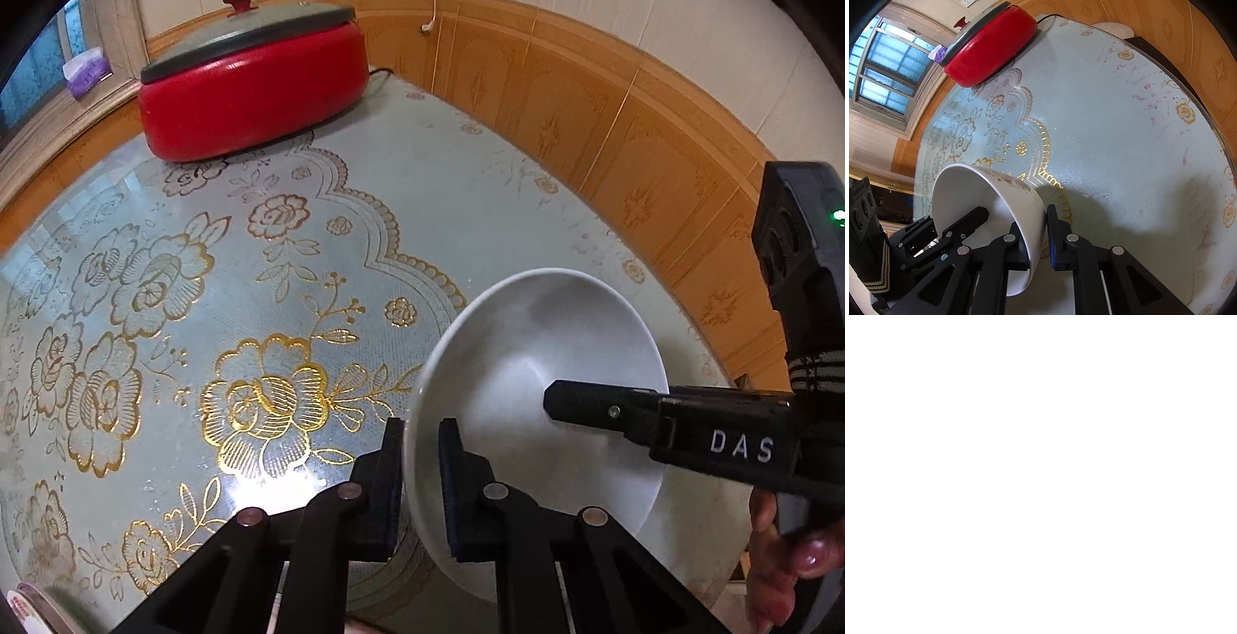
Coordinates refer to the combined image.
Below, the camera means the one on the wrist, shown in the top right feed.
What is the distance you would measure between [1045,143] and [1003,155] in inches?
2.75

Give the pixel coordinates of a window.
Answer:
(885, 73)

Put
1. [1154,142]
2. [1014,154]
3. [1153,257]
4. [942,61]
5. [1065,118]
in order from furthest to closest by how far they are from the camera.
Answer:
[942,61], [1014,154], [1065,118], [1154,142], [1153,257]

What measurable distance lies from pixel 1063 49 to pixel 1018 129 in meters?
0.17

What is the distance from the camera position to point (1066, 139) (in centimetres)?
16.0

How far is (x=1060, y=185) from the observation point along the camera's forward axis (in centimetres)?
15.2

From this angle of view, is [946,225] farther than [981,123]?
No

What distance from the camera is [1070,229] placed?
0.300 feet

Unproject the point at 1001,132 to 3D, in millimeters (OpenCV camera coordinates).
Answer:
(-61, -59, 226)

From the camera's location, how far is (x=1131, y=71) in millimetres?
128

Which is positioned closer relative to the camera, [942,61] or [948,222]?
[948,222]

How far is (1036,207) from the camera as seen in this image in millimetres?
105

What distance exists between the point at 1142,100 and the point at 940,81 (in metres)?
1.39

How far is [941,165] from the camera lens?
0.35m

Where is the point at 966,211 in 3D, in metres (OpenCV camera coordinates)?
(-0.077, 0.044, 0.139)

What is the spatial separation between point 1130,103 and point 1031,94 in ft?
0.48

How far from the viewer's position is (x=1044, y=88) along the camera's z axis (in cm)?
19.8

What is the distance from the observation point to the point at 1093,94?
15.3 cm
